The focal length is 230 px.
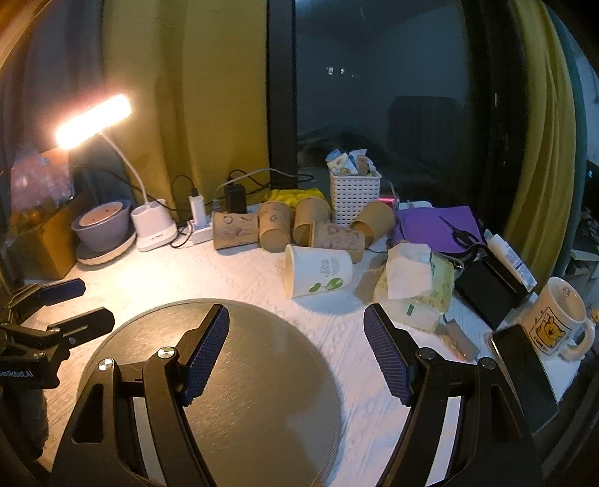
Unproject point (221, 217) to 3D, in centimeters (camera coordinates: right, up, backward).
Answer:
(-13.8, 5.5, -40.3)

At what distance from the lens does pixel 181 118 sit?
0.392 meters

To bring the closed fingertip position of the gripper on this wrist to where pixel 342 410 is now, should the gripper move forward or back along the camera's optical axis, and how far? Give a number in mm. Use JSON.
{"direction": "forward", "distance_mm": 48}

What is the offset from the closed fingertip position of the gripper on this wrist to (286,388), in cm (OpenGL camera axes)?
(-1.1, -10.5, -7.2)

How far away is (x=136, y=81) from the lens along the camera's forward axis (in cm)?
28.5

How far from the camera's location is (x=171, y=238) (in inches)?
17.78

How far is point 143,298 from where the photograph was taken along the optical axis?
30.7cm

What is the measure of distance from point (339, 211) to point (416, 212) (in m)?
0.169

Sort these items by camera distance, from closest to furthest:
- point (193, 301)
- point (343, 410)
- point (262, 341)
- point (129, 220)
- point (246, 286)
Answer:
point (343, 410) → point (262, 341) → point (193, 301) → point (246, 286) → point (129, 220)

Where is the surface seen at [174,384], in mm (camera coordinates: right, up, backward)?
(-42, -48, -61)

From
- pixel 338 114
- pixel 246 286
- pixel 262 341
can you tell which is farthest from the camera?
pixel 338 114

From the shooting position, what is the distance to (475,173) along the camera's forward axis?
0.709 meters

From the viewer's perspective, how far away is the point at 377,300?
270 mm

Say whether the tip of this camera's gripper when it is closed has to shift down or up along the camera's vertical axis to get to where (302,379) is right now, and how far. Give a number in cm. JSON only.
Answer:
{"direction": "down", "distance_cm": 9.9}

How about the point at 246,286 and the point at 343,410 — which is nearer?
the point at 343,410

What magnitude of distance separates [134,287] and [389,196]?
20.90 inches

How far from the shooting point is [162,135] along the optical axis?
0.386 meters

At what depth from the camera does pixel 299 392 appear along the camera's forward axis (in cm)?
19.7

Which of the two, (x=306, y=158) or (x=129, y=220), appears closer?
(x=129, y=220)

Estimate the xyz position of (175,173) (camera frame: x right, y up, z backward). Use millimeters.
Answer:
(-274, 167, -452)

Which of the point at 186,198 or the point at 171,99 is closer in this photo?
the point at 171,99

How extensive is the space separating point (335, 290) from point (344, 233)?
0.090 metres

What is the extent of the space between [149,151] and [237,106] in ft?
0.691

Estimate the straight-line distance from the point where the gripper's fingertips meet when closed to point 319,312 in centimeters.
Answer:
17.2

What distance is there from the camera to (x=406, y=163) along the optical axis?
63.7cm

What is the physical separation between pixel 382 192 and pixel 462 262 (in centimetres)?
21.9

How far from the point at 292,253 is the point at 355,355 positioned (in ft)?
0.474
